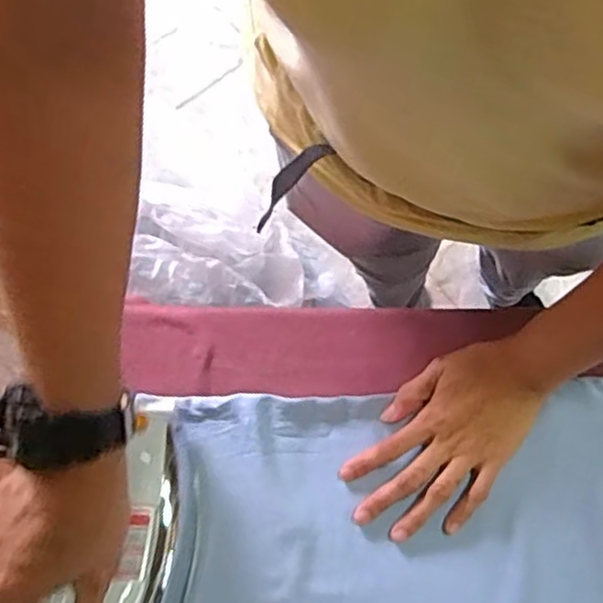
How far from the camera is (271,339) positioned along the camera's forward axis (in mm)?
593

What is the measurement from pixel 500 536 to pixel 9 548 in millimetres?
331

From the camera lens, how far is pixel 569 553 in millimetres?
498

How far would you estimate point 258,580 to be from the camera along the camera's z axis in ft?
1.73

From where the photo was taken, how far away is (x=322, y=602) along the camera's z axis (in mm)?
517

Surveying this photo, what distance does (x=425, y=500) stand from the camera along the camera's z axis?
0.51m

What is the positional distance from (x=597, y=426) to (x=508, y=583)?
0.465ft

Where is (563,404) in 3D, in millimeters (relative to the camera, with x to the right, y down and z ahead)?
(213, 83, 528)

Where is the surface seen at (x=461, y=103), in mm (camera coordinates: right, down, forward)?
(73, -87, 308)

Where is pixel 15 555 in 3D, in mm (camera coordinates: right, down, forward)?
(-156, 145, 417)

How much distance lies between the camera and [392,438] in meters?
0.53

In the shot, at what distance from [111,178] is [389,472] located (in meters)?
0.30

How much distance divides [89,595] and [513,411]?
0.32 metres

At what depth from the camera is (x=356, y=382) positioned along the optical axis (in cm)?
57.3

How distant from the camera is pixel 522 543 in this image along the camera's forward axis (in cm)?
50.4

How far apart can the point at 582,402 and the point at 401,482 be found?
15.9cm

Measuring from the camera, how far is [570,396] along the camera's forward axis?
20.85 inches

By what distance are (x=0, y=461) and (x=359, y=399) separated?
0.31 metres
